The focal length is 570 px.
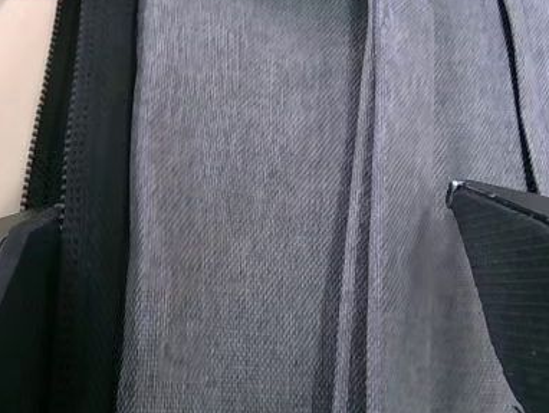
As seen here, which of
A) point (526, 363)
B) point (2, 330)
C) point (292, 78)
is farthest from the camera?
point (292, 78)

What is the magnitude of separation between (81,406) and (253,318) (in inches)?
1.21

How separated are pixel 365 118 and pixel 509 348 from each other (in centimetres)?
4.7

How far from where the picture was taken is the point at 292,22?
11.6cm

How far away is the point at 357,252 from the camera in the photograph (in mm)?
103

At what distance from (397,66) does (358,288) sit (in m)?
0.044

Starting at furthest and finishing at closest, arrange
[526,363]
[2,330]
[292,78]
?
1. [292,78]
2. [526,363]
3. [2,330]

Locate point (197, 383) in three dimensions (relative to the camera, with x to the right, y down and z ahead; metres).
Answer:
(-0.012, 0.028, 0.090)

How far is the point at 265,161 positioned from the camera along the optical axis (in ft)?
0.344

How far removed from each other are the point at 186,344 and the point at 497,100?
8.9 cm

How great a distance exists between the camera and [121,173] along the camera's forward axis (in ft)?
0.302

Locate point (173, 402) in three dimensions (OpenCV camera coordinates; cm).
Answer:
(-1.6, 3.0, 8.7)

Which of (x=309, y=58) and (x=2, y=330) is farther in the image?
(x=309, y=58)

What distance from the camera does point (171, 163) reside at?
9.6 cm

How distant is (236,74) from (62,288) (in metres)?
0.051

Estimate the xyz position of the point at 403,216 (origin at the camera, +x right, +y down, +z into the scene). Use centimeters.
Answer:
(2.3, 0.2, 10.6)

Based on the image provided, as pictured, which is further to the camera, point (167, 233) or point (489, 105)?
point (489, 105)

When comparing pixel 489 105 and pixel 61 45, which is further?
pixel 489 105

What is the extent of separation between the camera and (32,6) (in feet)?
0.379

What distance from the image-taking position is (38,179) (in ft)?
0.301

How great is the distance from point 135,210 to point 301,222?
0.030 metres

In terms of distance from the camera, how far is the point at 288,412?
95mm

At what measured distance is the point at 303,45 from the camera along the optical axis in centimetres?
11.6
